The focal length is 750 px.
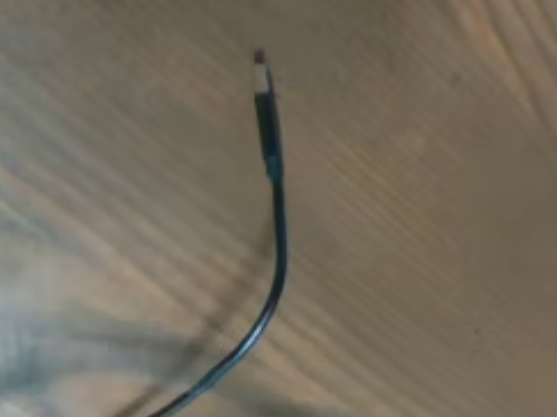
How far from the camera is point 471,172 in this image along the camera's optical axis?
0.370m

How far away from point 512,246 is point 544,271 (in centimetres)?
3.2

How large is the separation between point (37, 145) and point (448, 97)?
0.187 meters

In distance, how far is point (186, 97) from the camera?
29.8 centimetres

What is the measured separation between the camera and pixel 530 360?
420 mm

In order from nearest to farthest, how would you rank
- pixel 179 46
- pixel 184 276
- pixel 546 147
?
1. pixel 179 46
2. pixel 184 276
3. pixel 546 147

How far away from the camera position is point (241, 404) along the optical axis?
34.0 centimetres

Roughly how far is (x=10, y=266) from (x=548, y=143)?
272mm

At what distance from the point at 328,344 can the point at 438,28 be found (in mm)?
157

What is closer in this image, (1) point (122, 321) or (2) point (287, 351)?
(1) point (122, 321)

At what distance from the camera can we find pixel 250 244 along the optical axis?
0.325 m

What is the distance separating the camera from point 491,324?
0.400 m

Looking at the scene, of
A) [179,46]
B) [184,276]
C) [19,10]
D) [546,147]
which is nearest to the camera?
[19,10]

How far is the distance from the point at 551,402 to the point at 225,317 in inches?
9.00

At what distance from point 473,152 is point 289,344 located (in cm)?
13.2

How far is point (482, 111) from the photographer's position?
0.365m

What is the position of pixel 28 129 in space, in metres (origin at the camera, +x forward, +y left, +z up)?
(0.275, 0.089, 0.028)

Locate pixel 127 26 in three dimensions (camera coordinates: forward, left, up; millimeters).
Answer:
(282, 55, 67)

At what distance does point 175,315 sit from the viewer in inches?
12.44

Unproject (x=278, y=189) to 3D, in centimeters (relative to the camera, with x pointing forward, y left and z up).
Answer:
(32.4, -0.1, 0.8)

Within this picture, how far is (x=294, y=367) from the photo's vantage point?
1.143ft

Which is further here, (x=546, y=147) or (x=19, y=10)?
(x=546, y=147)

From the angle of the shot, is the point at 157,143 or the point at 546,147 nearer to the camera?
the point at 157,143
